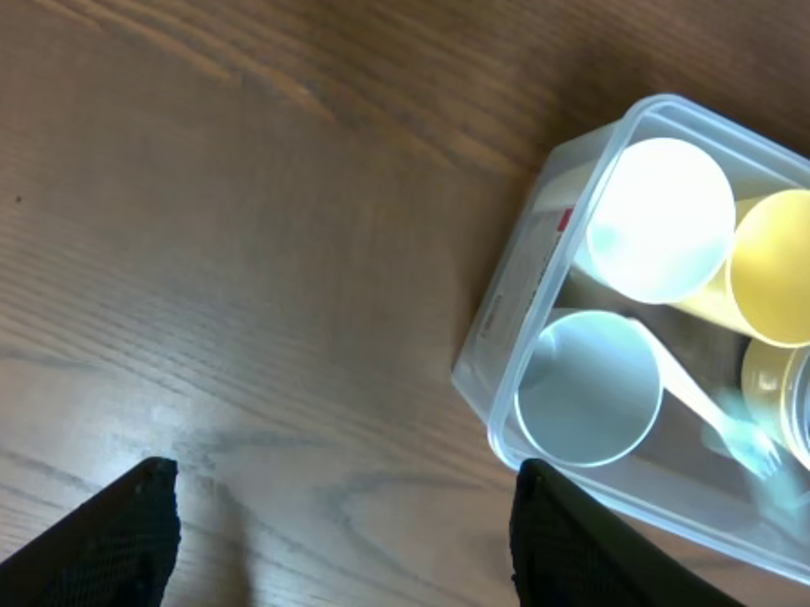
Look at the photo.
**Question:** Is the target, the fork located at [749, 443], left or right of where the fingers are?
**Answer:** Right

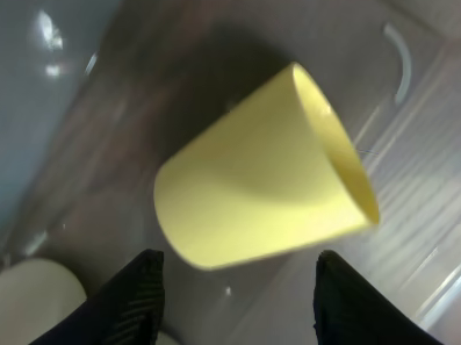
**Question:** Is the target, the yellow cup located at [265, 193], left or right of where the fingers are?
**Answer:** Right

